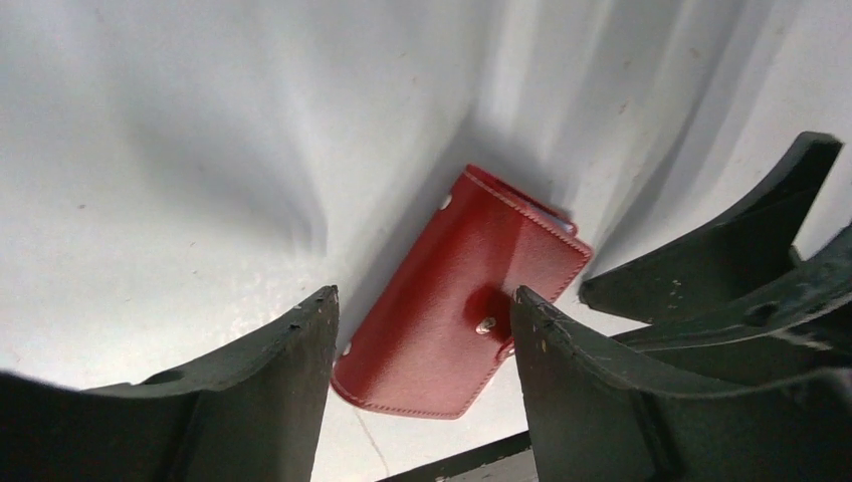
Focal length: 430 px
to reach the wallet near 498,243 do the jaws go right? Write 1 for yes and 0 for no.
1

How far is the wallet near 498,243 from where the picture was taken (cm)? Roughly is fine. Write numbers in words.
seventeen centimetres

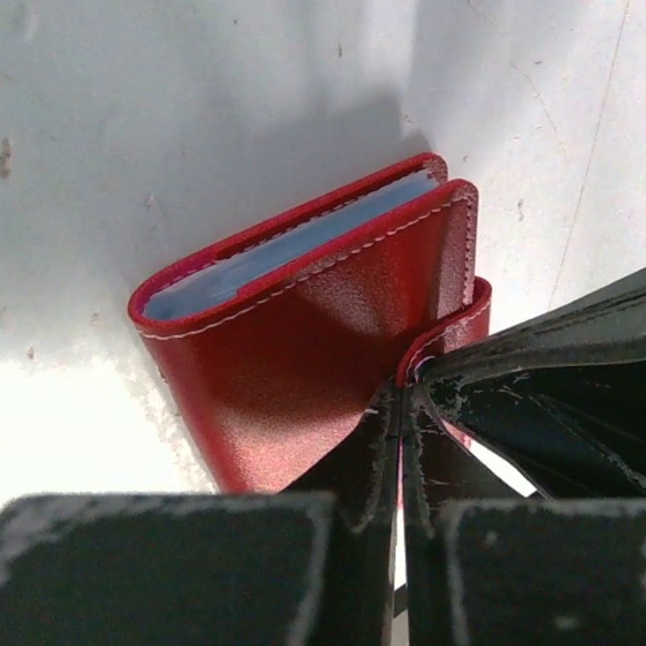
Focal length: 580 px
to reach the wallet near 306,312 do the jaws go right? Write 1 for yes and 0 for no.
0

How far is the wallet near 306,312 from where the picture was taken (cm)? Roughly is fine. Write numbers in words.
twelve centimetres

